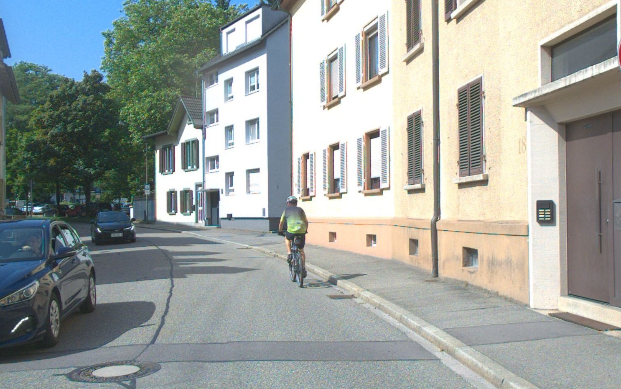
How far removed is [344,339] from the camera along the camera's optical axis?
26.2ft

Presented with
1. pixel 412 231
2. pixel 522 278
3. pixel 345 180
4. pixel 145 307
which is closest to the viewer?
pixel 522 278

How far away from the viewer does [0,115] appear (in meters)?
30.4

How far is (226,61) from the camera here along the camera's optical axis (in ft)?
141

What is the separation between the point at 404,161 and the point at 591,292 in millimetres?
8103

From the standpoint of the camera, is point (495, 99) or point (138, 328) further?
point (495, 99)

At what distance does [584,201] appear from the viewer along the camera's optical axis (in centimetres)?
860

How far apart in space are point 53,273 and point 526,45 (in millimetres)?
6948

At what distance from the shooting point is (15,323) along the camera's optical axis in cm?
752

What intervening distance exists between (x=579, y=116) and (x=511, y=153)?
5.05 ft

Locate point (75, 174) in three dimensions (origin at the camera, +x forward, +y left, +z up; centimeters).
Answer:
(7576, 2631, 208)

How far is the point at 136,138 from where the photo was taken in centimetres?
6342

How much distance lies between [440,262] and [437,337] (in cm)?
545

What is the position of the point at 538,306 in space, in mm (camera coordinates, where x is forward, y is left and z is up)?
(9067, -3073, -1433)

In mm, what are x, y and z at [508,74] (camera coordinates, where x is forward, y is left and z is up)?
(10180, -2982, 1723)

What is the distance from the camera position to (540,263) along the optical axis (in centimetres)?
910

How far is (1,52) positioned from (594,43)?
1114 inches

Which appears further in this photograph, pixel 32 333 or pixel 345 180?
pixel 345 180

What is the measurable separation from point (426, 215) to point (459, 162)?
2349mm

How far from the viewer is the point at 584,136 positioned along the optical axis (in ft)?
28.3

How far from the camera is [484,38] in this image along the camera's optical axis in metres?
11.1

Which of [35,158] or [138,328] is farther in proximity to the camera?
[35,158]

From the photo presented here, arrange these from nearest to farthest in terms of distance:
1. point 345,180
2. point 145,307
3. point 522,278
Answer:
point 522,278, point 145,307, point 345,180
